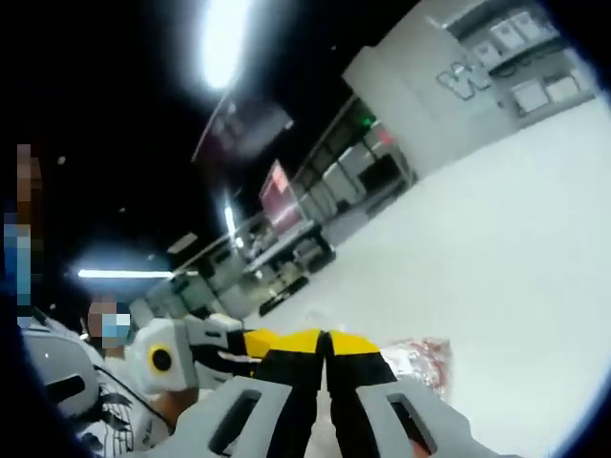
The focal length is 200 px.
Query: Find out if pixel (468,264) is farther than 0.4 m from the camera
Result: no
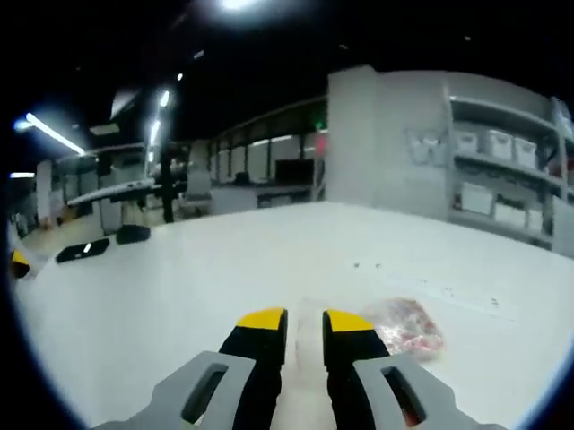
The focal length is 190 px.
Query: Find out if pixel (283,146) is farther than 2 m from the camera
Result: yes
